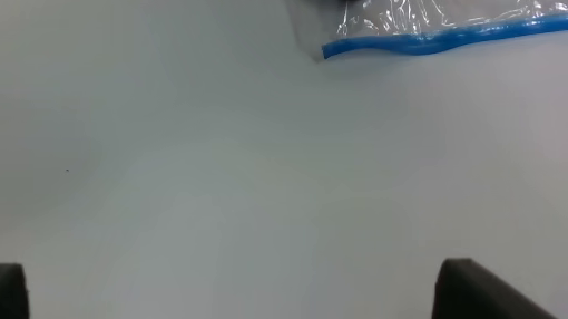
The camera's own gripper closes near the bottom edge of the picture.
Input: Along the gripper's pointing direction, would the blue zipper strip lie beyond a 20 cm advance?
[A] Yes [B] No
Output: A
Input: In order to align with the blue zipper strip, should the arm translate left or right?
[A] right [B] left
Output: A
